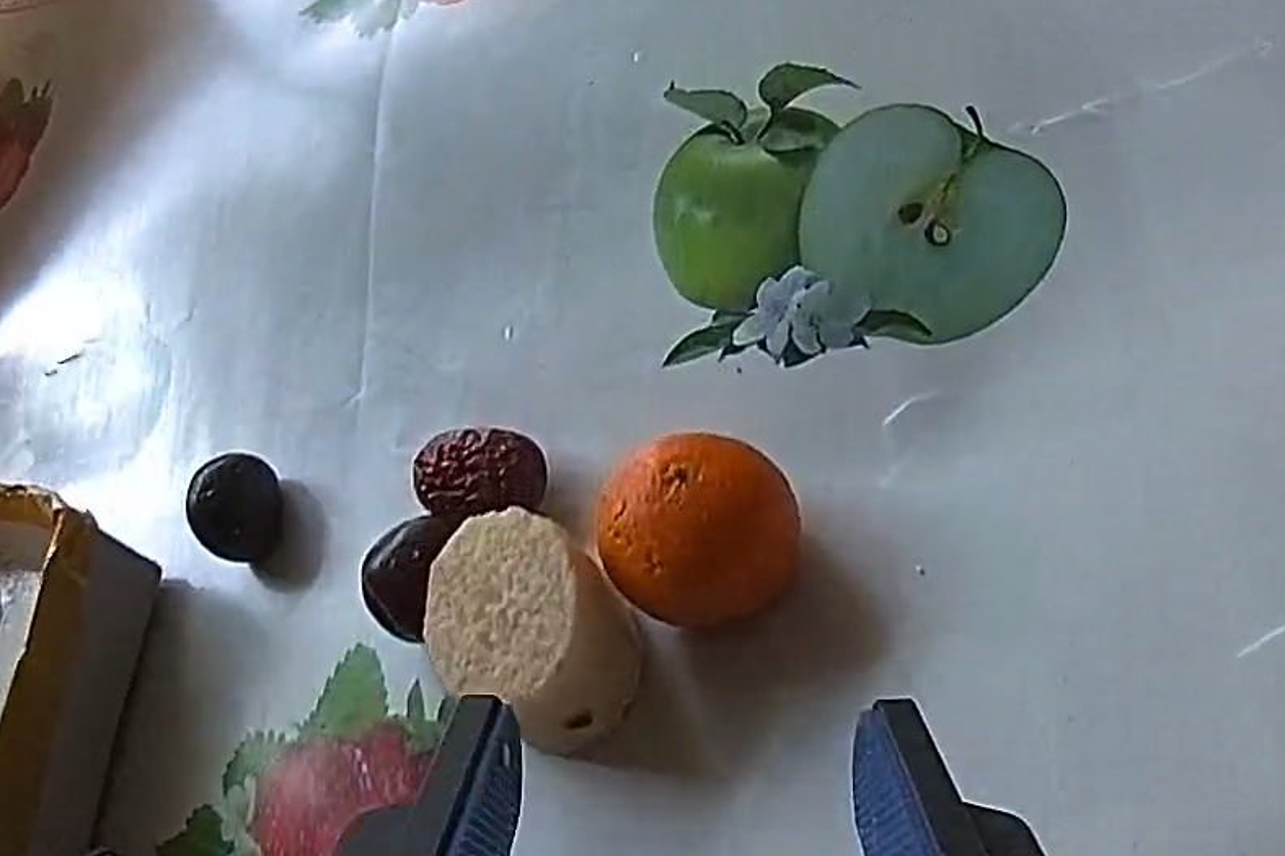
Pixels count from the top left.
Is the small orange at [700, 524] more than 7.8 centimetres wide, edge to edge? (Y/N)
N

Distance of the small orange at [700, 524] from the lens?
16.8 centimetres

